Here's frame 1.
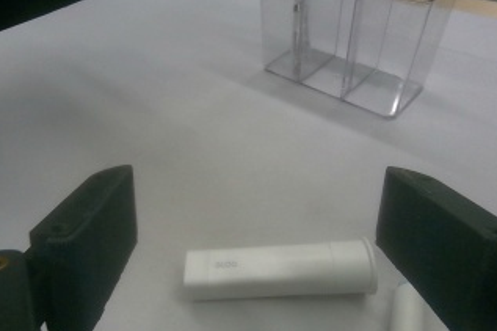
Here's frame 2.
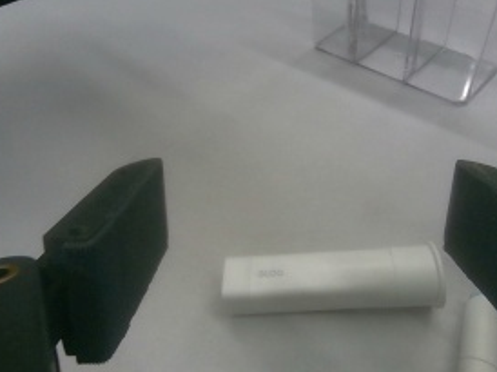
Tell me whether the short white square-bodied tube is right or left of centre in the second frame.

Right

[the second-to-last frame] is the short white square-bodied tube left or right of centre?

Right

